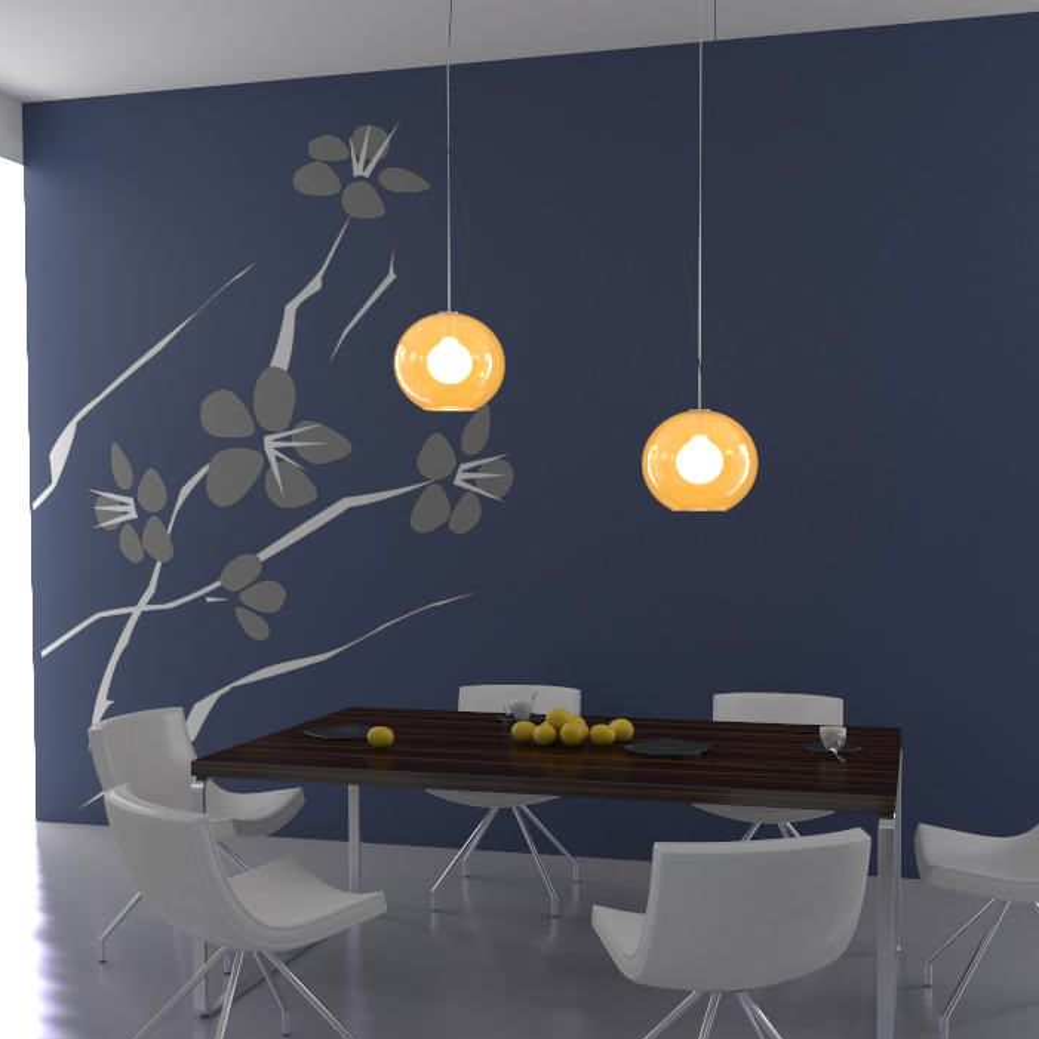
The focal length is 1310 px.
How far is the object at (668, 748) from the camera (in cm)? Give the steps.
Edge pixels: (626, 748), (710, 748)
Physical span ≈ 26.0 cm
Span in pixels = 710 - 626 = 84 px
Distance from the camera = focal length · physical span / span in pixels = 1310 · 26.0 / 84 = 405.5 cm
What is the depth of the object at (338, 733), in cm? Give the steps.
Edge pixels: (305, 733), (369, 729)
Physical span ≈ 21.4 cm
Span in pixels = √((369 - 305)² + (733 - 729)²) = 64 px
Distance from the camera = focal length · physical span / span in pixels = 1310 · 21.4 / 64 = 438.0 cm
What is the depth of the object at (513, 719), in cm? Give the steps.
Edge pixels: (497, 717), (545, 717)
Physical span ≈ 17.0 cm
Span in pixels = 545 - 497 = 48 px
Distance from the camera = focal length · physical span / span in pixels = 1310 · 17.0 / 48 = 464.0 cm
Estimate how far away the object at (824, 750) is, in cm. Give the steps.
Edge pixels: (805, 748), (861, 748)
Physical span ≈ 17.4 cm
Span in pixels = 861 - 805 = 56 px
Distance from the camera = focal length · physical span / span in pixels = 1310 · 17.4 / 56 = 407.0 cm
